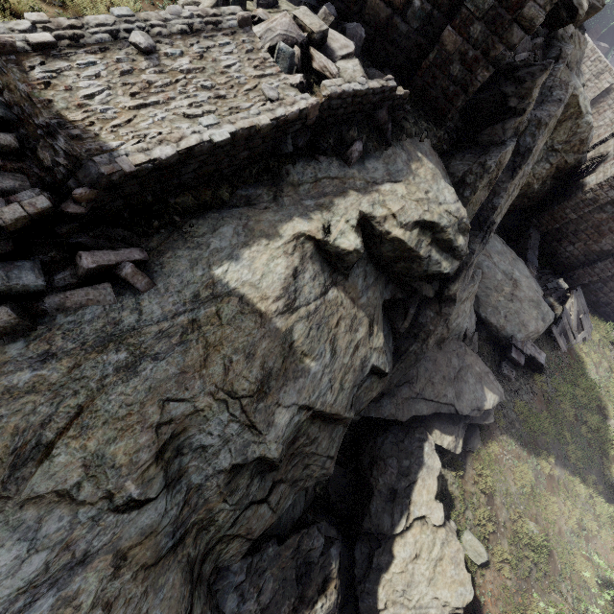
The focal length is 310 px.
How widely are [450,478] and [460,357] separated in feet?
14.7

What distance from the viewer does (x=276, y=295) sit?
4320 mm

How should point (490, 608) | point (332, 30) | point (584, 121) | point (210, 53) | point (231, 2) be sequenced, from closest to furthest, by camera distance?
point (210, 53) < point (231, 2) < point (332, 30) < point (490, 608) < point (584, 121)

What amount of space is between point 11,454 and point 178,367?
1533 mm

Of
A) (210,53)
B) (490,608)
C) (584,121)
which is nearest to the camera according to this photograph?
(210,53)

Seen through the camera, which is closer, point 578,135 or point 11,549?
point 11,549

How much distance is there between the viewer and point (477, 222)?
960 cm

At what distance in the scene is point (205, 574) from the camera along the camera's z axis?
3932 millimetres

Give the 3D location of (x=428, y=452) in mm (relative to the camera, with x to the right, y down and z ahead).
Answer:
(3660, 4383, 9258)

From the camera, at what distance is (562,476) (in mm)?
14227

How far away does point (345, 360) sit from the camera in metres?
5.31

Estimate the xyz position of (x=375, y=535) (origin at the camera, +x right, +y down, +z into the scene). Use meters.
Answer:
(1.78, 5.94, 7.97)

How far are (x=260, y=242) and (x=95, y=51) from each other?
9.40 feet

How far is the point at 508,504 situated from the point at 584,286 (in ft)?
58.6

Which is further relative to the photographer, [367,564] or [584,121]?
[584,121]

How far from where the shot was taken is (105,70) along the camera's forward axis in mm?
3586

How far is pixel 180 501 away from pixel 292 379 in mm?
1905

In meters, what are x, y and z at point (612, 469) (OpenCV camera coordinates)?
(15.75, 8.38, 15.83)

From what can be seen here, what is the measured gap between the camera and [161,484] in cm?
326

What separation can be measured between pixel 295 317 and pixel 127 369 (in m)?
2.22

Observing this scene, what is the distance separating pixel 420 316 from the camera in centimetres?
862

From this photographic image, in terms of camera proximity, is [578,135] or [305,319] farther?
[578,135]

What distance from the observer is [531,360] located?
15781mm
